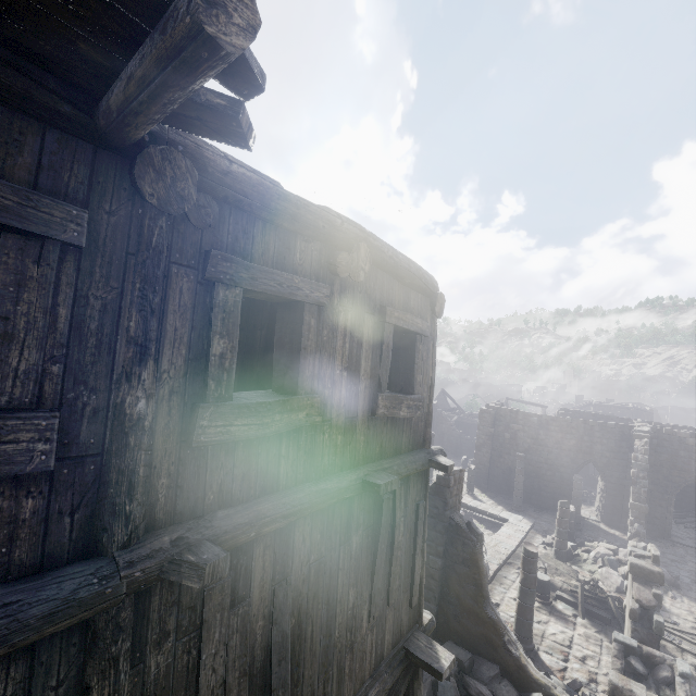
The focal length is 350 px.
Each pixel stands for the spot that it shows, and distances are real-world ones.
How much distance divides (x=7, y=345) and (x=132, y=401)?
672mm

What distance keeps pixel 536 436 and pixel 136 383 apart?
1192 inches

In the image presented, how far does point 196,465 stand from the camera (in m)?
2.60

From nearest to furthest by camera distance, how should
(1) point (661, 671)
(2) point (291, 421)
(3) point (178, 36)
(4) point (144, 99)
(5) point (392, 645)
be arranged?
(3) point (178, 36)
(4) point (144, 99)
(2) point (291, 421)
(5) point (392, 645)
(1) point (661, 671)

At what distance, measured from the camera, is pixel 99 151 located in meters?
2.12

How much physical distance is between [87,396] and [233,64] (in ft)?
6.30

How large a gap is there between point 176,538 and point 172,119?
270 cm

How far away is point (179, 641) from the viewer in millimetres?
2461

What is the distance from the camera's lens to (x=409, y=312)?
513 centimetres

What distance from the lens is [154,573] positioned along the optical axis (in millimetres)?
2227

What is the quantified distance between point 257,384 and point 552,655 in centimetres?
1420

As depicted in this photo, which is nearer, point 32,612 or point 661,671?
point 32,612

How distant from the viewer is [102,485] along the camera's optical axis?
6.97 feet

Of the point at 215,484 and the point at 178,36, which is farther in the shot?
the point at 215,484

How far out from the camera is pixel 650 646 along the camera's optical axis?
909 cm

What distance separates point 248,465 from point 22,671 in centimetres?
159

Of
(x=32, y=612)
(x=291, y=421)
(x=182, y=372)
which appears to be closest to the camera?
(x=32, y=612)

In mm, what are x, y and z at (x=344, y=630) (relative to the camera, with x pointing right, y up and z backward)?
(-44, -3242, -3998)

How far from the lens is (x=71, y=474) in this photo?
2.01 m

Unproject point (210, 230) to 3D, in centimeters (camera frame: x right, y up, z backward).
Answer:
(-105, 90, -267)

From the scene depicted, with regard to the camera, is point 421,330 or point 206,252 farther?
point 421,330

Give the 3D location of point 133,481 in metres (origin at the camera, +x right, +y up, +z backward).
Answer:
(-1.36, -0.84, -2.20)

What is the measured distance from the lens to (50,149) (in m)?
1.94
